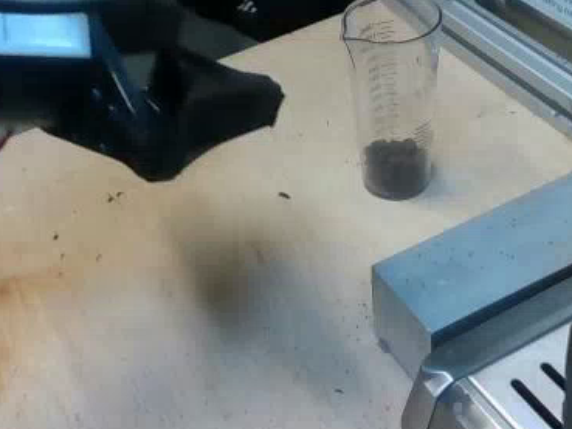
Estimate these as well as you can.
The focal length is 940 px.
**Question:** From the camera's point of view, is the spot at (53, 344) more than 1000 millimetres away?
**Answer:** No.

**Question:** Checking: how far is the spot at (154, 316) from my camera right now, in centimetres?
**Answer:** 50.9 centimetres.

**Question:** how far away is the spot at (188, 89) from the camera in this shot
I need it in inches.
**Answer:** 14.5 inches.

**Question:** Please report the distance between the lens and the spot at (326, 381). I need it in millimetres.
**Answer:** 466 millimetres.

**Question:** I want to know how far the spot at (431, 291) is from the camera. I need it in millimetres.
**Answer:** 435 millimetres.

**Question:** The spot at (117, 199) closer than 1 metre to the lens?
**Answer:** Yes.

